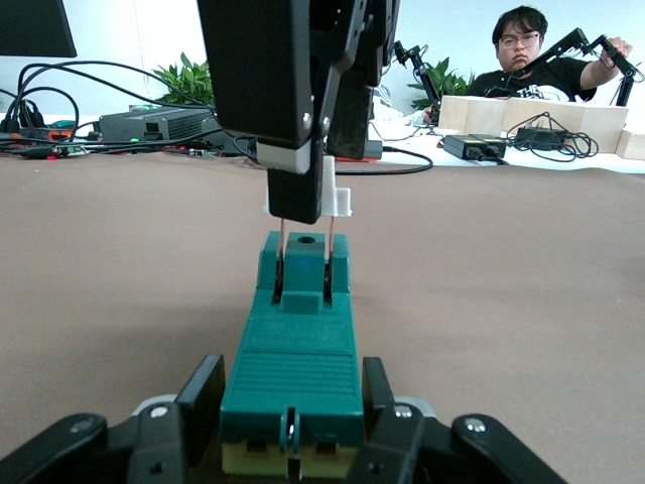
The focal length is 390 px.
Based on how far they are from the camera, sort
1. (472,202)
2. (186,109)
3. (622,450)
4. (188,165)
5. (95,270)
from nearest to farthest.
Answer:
(622,450)
(95,270)
(472,202)
(188,165)
(186,109)

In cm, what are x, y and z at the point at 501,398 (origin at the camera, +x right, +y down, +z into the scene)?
(7.3, 6.3, 16.1)

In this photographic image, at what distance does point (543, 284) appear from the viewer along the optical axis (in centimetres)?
25.3

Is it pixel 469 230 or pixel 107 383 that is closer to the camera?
pixel 107 383

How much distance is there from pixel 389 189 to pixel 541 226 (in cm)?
17.0

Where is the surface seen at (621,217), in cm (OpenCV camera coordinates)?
(29.7, -2.9, 38.8)

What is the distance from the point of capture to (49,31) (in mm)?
675

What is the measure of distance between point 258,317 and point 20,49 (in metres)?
0.820

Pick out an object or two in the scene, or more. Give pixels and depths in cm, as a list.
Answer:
- white lever (339, 200): 17.8 cm
- small dark-green block switch (295, 342): 14.3 cm

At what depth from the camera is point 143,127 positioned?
65.7 centimetres

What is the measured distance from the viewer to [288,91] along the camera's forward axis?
0.384ft

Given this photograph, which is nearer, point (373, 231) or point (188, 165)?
point (373, 231)

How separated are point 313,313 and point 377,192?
0.316 m

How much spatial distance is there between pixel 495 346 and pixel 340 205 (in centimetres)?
10.5

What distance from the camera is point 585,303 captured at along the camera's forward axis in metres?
0.234

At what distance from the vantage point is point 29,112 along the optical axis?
0.689 metres

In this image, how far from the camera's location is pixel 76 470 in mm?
98

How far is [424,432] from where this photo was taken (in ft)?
0.360
